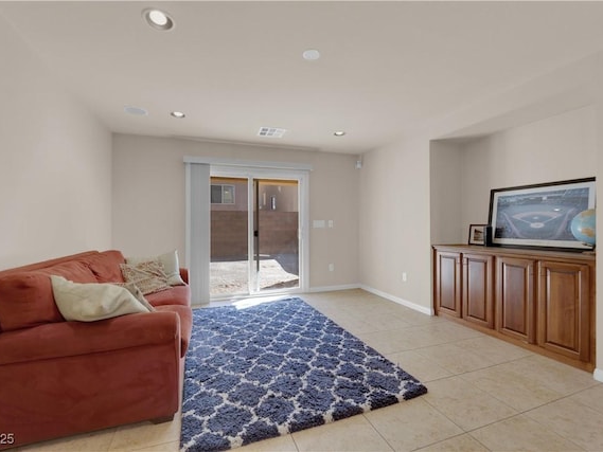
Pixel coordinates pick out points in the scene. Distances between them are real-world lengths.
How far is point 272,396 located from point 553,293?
2507 mm

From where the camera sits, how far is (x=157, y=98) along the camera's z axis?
2.71m

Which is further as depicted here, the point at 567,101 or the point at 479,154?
the point at 479,154

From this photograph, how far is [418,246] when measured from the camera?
12.4 ft

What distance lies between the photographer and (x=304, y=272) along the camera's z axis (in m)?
4.72

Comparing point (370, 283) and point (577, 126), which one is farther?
point (370, 283)

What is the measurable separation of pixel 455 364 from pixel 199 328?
252 centimetres

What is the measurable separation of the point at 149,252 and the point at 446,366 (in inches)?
148

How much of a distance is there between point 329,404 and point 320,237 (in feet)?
10.4

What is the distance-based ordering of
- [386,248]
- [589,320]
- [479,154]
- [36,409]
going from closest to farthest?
[36,409]
[589,320]
[479,154]
[386,248]

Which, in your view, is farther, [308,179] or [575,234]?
[308,179]

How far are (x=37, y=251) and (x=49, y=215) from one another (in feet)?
1.03

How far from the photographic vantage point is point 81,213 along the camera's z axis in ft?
8.92

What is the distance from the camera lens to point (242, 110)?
9.89ft

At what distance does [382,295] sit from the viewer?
445 centimetres

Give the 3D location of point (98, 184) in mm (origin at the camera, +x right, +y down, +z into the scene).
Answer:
(-2387, -483, 3162)

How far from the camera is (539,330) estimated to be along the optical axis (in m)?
2.53

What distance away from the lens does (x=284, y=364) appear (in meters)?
2.30

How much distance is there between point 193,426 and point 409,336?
2224mm

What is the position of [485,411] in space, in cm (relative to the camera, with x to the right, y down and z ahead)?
(115, 117, 177)

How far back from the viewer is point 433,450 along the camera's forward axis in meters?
1.46

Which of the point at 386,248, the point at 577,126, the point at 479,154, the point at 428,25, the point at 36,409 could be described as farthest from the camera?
the point at 386,248

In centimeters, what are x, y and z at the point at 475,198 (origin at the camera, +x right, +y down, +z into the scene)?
(224, -35, 363)
